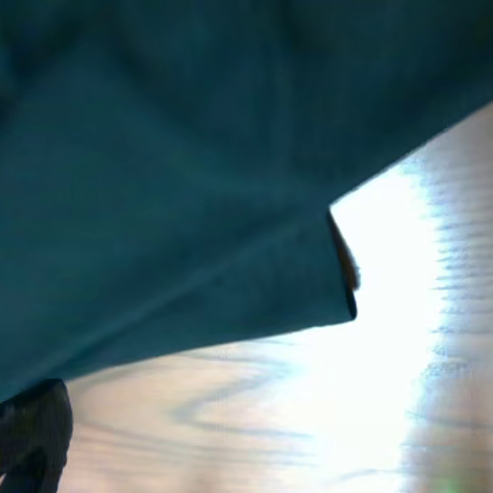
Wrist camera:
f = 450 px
Move the jaws to point at the dark fabric at (x=107, y=148): how far each way?
8.0 centimeters to the left; 2.9 centimeters up
How far does the TCP still need to travel forward to reach the level of the dark fabric at (x=107, y=148)?
12.5 centimeters
